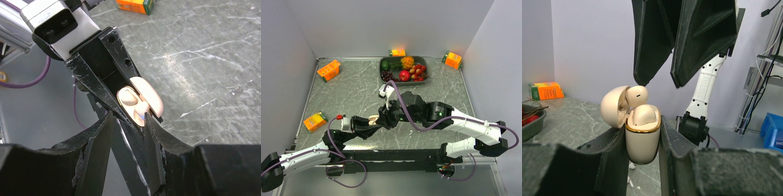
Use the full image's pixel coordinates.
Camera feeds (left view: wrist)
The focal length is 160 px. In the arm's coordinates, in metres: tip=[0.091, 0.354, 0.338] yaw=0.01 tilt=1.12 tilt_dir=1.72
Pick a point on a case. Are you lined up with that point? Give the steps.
Case: at (151, 98)
Spot straight below the gripper: (136, 119)
Error right in the picture ≈ 0.019 m
Error up in the picture ≈ 0.021 m
Picture right, in the arm's axes = (cos(yaw), sin(yaw)) = (cos(0.01), sin(0.01)) = (1.000, 0.010)
Picture up, in the arm's axes = (-sin(yaw), cos(yaw)) = (-0.010, 1.000)
Move = error right · picture right + error up · picture up = 0.019 · (1.000, 0.010) + 0.021 · (-0.010, 1.000) = (0.019, 0.021) m
Target = tip + move = (0.091, 0.354) + (0.019, 0.021) = (0.110, 0.375) m
Length of the move = √(0.019² + 0.021²) = 0.028 m
Lined up (within 0.02 m)? 0.028 ≥ 0.02, so no
